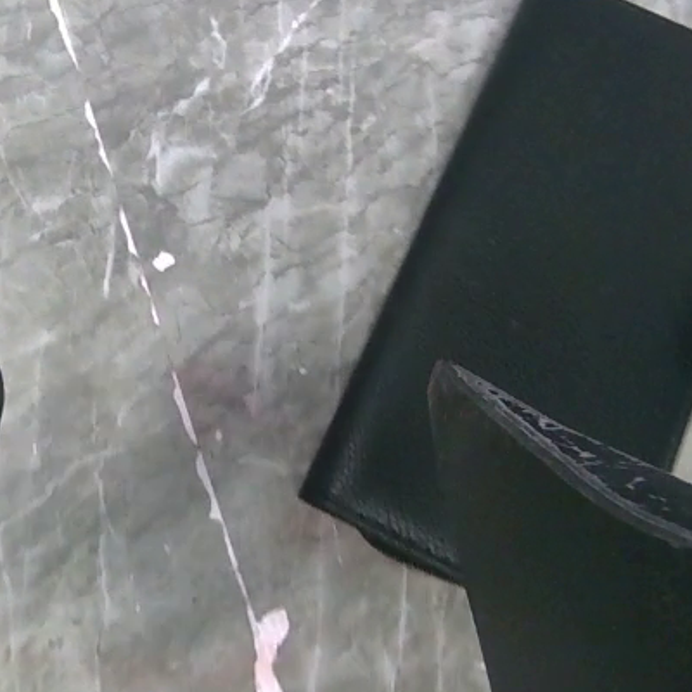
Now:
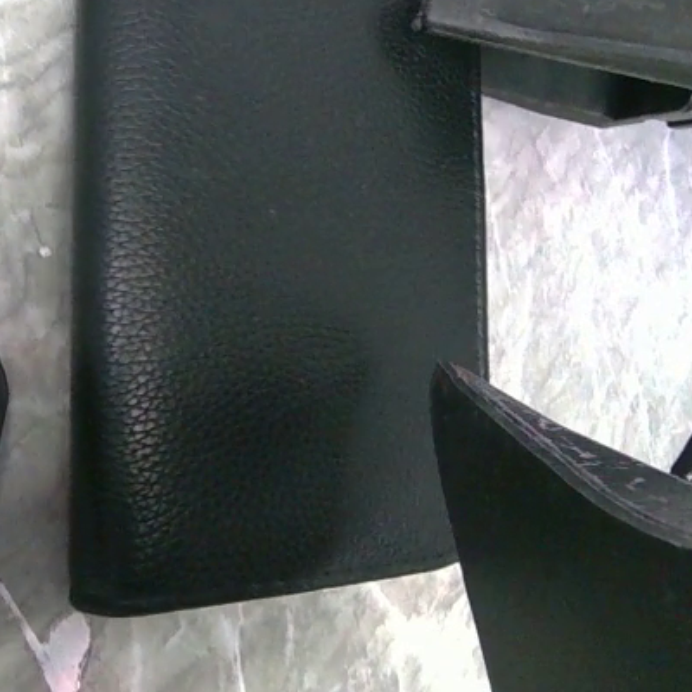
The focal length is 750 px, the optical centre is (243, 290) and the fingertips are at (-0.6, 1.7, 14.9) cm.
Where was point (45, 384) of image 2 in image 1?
[288, 454]
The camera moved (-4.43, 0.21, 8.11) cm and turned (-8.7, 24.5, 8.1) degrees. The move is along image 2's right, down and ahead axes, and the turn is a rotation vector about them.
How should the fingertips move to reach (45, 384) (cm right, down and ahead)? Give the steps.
In image 1: (288, 454)
Lens distortion: small
Corrected for the turn = (288, 454) rotated by (8.7, -24.5, -8.1) degrees = (-26, 358)
Shift in x = -26 - 45 = -71 px
Pixels from centre = -26 - 243 = -269 px
Depth = (focal length * move right - pixels from centre * move ahead) / shift = (750 * (-4.43) - (-269) * 8.11) / (-71) = (-3322.5 - (-2181.59)) / (-71) = -1140.91 / (-71) = 16.1 cm
Right of the camera = (x - centre x) * depth / focal length = (45 - 243) * 16.1 / 750 = -4.3 cm
Down from the camera = (y - centre y) * depth / focal length = (384 - 290) * 16.1 / 750 = 2.0 cm
From the fingertips = (right, down, depth) - fingertips = (-4.3, 2.0, 16.1) - (-0.6, 1.7, 14.9) = (-3.7, 0.3, 1.2) cm
If I closed now, would that point be between the fingertips? maybe
